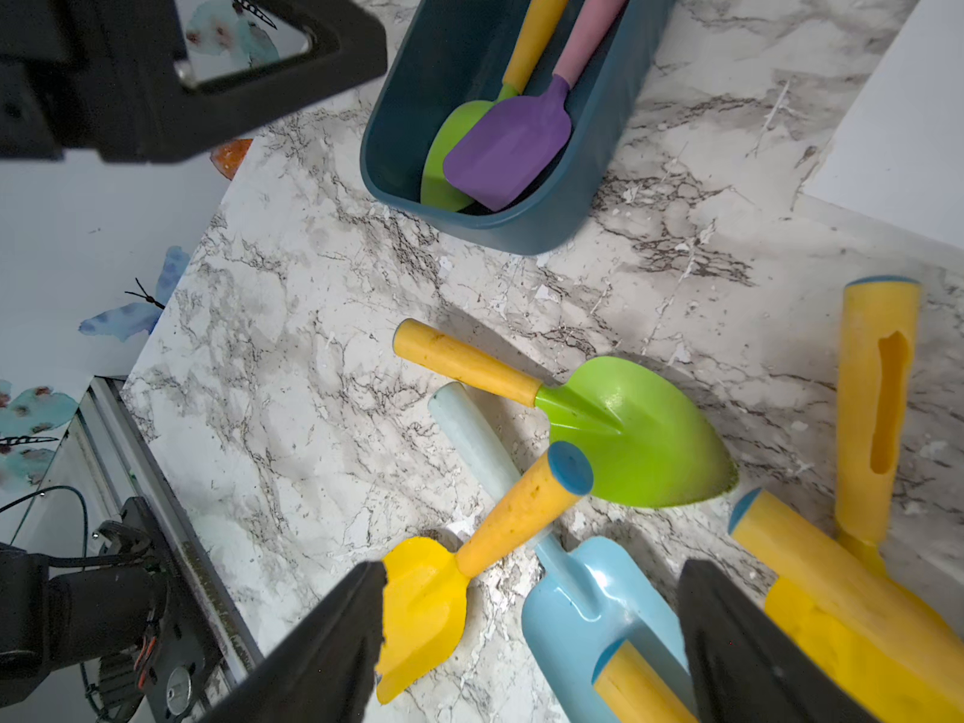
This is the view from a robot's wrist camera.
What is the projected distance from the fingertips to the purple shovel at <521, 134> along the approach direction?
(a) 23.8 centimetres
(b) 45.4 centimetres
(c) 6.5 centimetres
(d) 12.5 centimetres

(a)

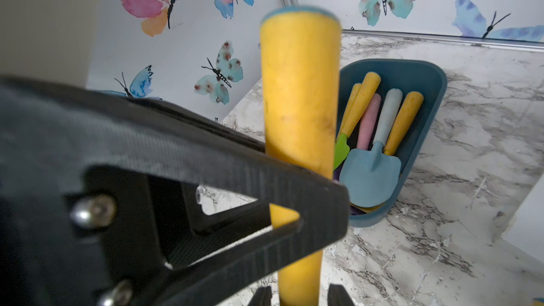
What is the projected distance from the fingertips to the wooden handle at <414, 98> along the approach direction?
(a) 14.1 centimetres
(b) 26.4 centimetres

(b)

